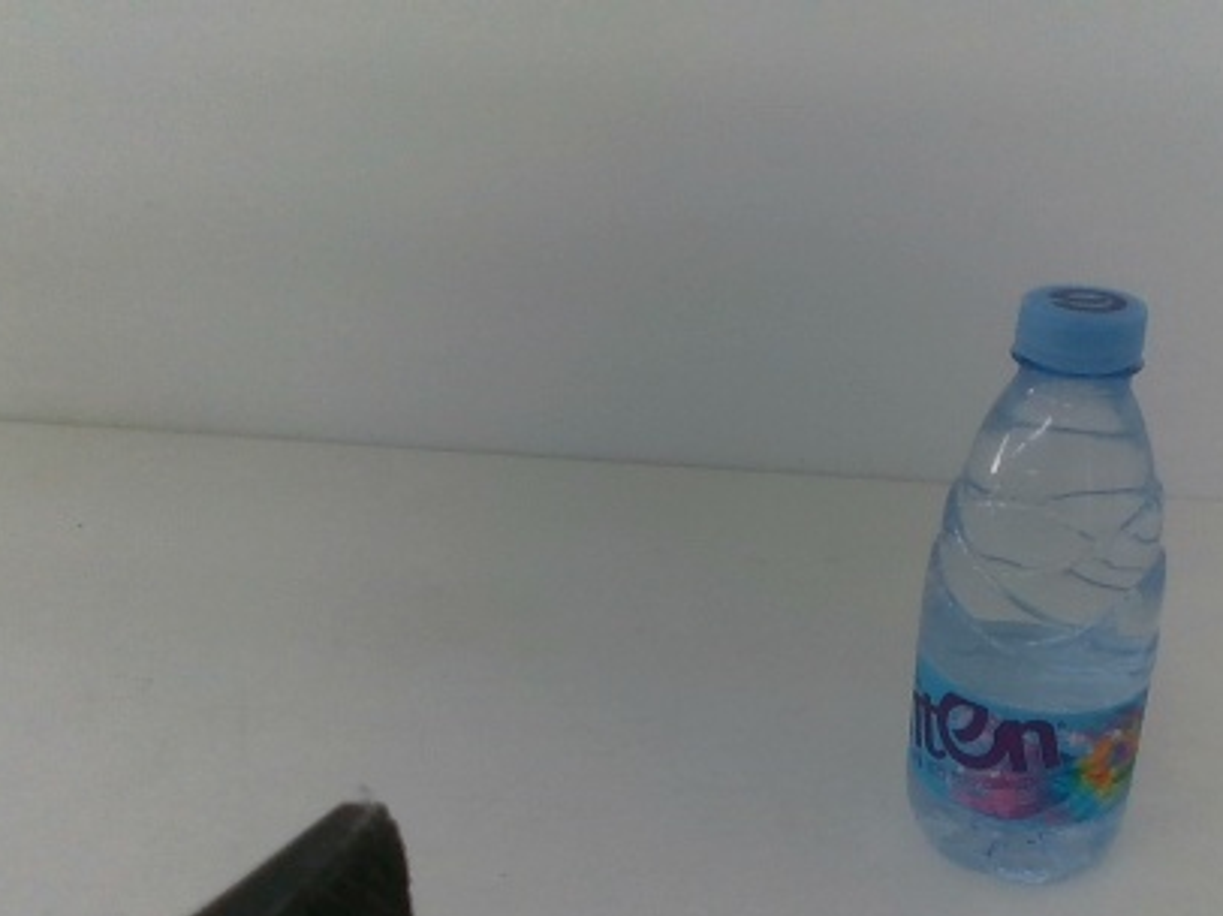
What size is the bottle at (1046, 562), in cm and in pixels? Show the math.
Real span ~ 16.4 cm
Endpoints: (1007, 879), (1081, 287)
Span in the image = sqrt((1081 - 1007)**2 + (879 - 287)**2) = 597 px
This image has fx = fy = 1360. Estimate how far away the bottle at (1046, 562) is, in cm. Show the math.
Distance = focal length * real span / span in the image = 1360 * 16.4 / 597 = 37.4 cm
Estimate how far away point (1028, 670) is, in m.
0.35
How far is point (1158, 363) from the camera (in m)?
0.62
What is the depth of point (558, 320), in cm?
63.9
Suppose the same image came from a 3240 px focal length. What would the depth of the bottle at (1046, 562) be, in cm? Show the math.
Distance = focal length * real span / span in the image = 3240 * 16.4 / 597 = 89.0 cm
